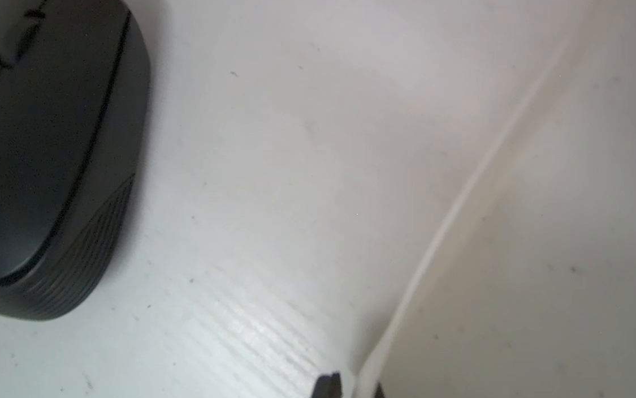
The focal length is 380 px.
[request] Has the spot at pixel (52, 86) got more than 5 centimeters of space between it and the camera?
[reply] Yes
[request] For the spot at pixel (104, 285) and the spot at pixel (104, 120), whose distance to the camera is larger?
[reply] spot at pixel (104, 285)
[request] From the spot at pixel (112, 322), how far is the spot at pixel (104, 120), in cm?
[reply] 6.3
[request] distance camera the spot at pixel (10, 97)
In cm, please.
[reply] 10.0
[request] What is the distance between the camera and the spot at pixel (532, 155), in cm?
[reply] 9.1
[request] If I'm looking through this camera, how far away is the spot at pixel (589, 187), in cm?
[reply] 8.8
